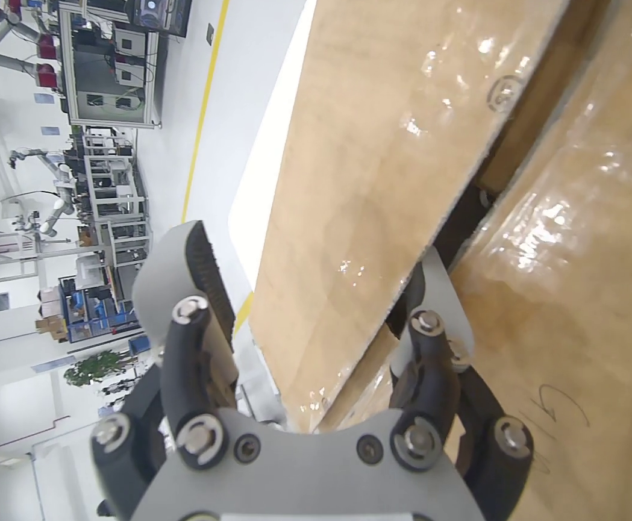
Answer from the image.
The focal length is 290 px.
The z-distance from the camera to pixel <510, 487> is 2.5 in.
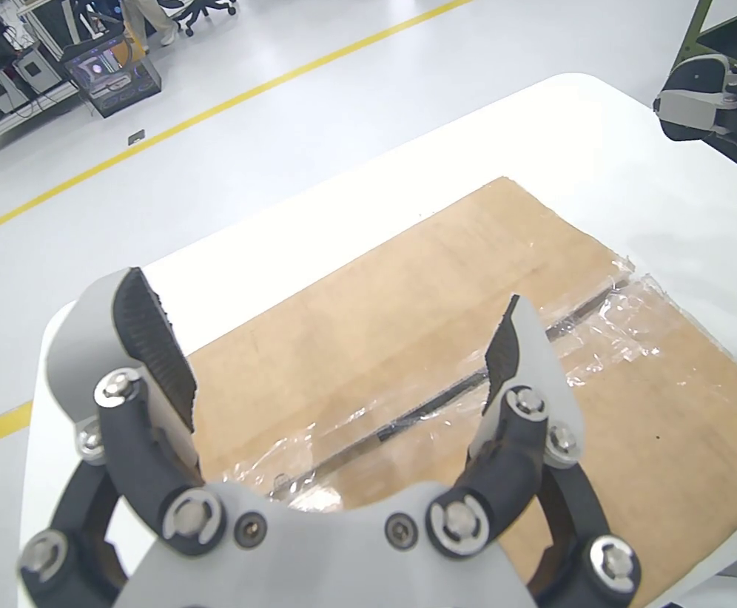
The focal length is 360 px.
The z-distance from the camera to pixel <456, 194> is 20.0 in.
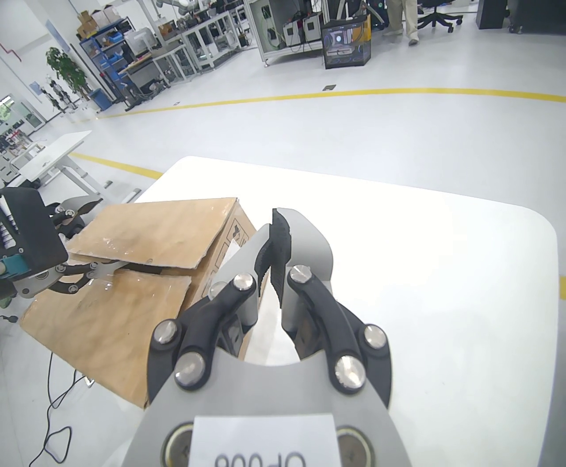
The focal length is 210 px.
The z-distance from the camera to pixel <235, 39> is 171.3 in.
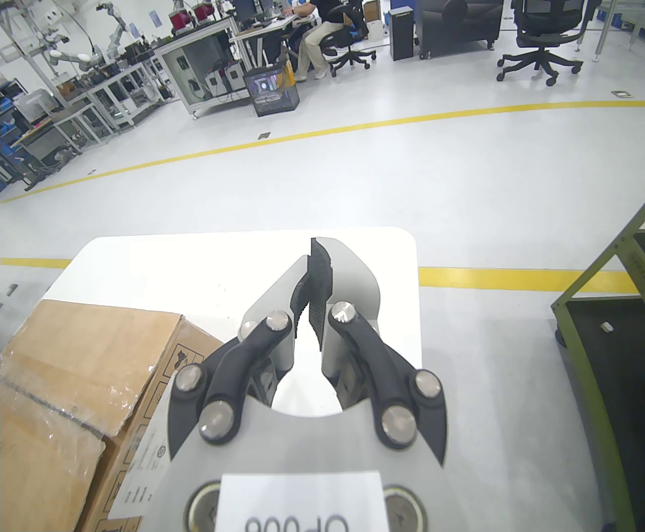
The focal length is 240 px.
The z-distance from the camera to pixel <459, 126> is 58.5 in.
